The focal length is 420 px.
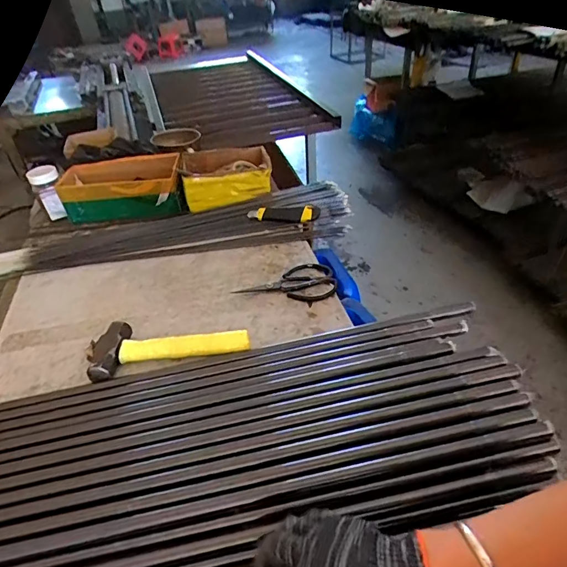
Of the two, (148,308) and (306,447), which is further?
(148,308)

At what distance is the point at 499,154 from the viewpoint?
2.043 meters

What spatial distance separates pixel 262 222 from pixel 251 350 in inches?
14.74

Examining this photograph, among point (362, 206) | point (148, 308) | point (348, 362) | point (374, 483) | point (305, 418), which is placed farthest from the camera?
point (362, 206)

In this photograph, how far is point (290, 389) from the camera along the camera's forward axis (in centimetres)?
56.5

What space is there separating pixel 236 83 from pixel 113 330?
161.2 cm

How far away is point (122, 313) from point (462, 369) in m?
0.555

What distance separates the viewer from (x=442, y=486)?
17.71 inches

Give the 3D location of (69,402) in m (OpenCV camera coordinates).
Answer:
(-0.298, 0.165, 0.589)

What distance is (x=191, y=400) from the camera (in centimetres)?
57.3

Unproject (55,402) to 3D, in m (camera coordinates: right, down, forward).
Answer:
(-0.318, 0.166, 0.589)

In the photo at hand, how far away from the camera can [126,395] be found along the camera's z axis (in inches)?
23.41

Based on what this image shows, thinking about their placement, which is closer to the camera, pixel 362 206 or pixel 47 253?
pixel 47 253

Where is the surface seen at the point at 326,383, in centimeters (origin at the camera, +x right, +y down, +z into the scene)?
(5.7, 13.2, 56.0)

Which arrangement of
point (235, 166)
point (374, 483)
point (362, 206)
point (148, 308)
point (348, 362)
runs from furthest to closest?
point (362, 206)
point (235, 166)
point (148, 308)
point (348, 362)
point (374, 483)

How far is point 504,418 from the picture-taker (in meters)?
0.486

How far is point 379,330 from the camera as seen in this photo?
0.650 metres

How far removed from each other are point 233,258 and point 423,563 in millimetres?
638

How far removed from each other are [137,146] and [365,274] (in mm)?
1344

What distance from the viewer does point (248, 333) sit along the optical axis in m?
0.676

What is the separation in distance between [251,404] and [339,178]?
241.3cm

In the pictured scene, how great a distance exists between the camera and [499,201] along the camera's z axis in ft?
7.196

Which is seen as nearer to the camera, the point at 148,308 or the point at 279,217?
the point at 148,308
